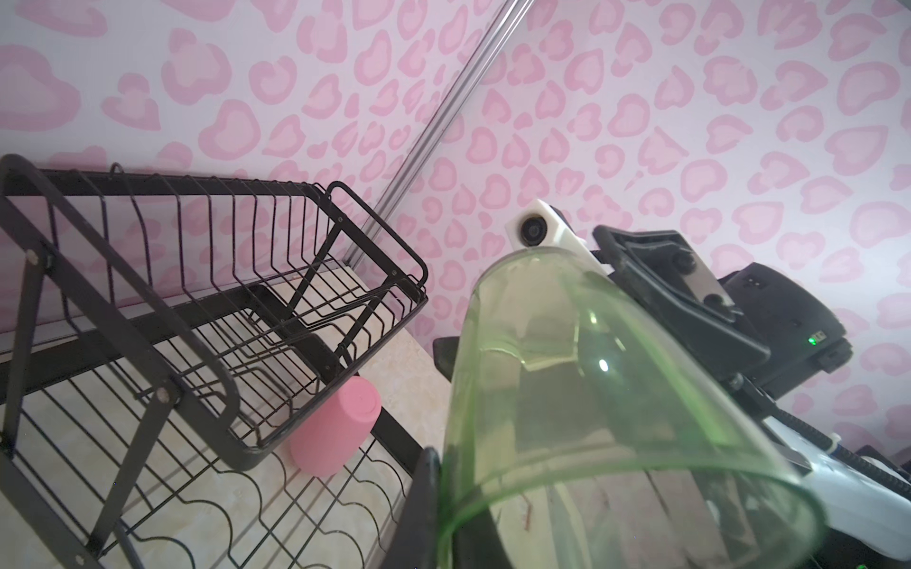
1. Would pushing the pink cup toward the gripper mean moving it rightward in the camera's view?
Yes.
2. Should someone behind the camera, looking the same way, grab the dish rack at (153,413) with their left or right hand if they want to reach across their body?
Right.
